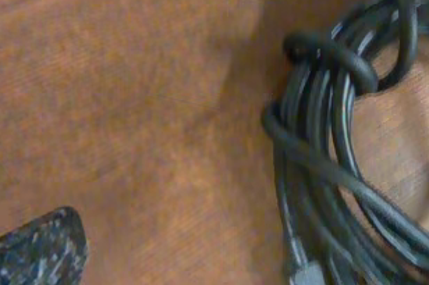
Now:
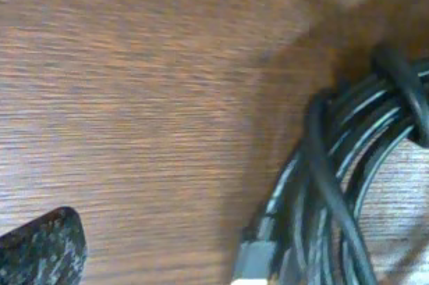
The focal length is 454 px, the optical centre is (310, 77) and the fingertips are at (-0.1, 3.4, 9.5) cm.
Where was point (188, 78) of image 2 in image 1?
[156, 166]
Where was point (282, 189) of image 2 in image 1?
[291, 209]
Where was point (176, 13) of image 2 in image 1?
[114, 121]
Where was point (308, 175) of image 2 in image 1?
[300, 174]
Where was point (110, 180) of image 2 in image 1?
out of view
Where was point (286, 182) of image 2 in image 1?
[290, 200]
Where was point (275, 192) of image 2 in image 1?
[287, 216]
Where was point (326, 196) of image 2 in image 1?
[321, 172]
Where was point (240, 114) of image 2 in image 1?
[217, 171]
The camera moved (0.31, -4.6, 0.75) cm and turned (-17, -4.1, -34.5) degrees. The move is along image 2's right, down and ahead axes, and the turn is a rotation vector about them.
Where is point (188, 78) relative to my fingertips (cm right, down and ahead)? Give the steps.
In image 1: (156, 166)
Lens distortion: small
Without the rotation = (156, 166) rotated by (17, 4.1, 34.5) degrees = (204, -55)
Parallax in y = -55 − 78 = -133 px
Pixels from centre = -55 − 77 = -132 px
Depth = (focal length × move down − pixels from centre × move ahead) / parallax = (454 × (-4.6) − (-132) × 0.75) / (-133) = (-2088.4 − (-99)) / (-133) = -1989.4 / (-133) = 15.0 cm
Right of the camera = (x − centre x) × depth / focal length = (188 − 310) × 15.0 / 454 = -4.0 cm
Down from the camera = (y − centre y) × depth / focal length = (78 − 77) × 15.0 / 454 = 0.0 cm
Offset = (right, down, depth) − fingertips = (-4.0, 0.0, 15.0) − (-0.1, 3.4, 9.5) = (-3.9, -3.4, 5.5) cm
Is that point where the fingertips would close? no
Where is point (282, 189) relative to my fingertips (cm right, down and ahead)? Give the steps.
In image 1: (291, 209)
Lens distortion: small
Without the rotation = (291, 209) rotated by (17, 4.1, 34.5) degrees = (292, 55)
Parallax in y = 55 − 189 = -134 px
Pixels from centre = 55 − 77 = -22 px
Depth = (focal length × move down − pixels from centre × move ahead) / parallax = (454 × (-4.6) − (-22) × 0.75) / (-134) = (-2088.4 − (-16.5)) / (-134) = -2071.9 / (-134) = 15.5 cm
Right of the camera = (x − centre x) × depth / focal length = (282 − 310) × 15.5 / 454 = -1.0 cm
Down from the camera = (y − centre y) × depth / focal length = (189 − 77) × 15.5 / 454 = 3.8 cm
Offset = (right, down, depth) − fingertips = (-1.0, 3.8, 15.5) − (-0.1, 3.4, 9.5) = (-0.9, 0.4, 6.0) cm
Is that point where the fingertips would close? no
